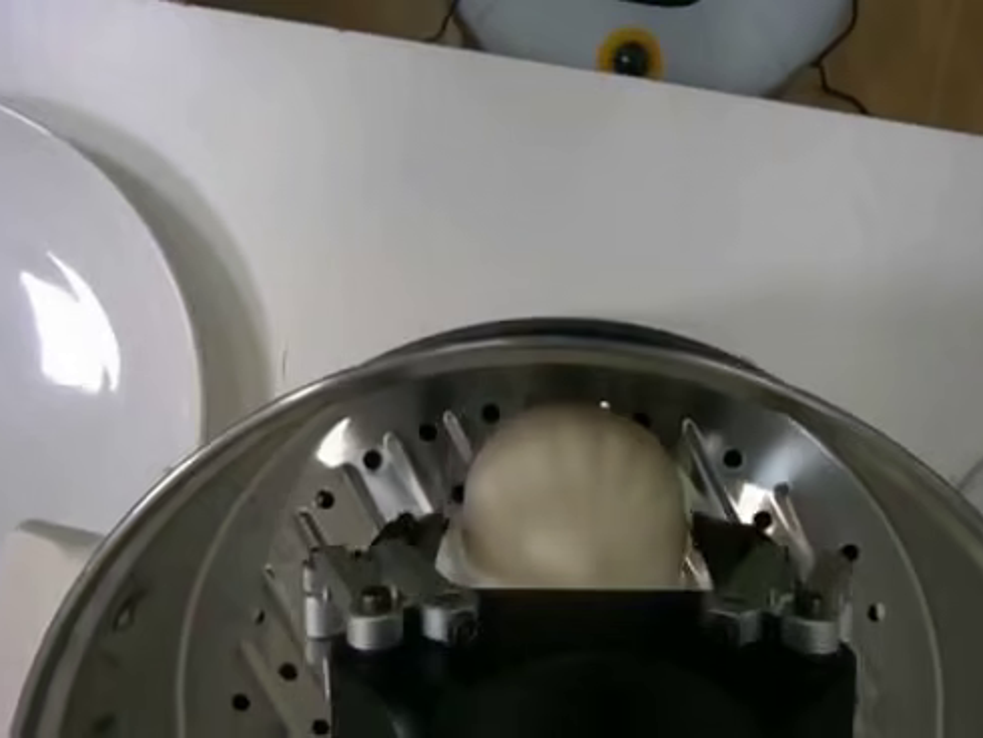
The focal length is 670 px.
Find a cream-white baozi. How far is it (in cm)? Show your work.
Pixel: (568, 498)
Endpoints: (464, 493), (684, 499)
Span in the image = sqrt((684 - 464)^2 + (499 - 493)^2) = 220 px
Physical span ≈ 7.8 cm
Depth = focal length * physical span / span in the image = 670 * 7.8 / 220 = 23.8 cm
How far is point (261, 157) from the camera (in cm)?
37.0
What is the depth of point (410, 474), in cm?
23.7
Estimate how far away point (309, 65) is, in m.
0.36
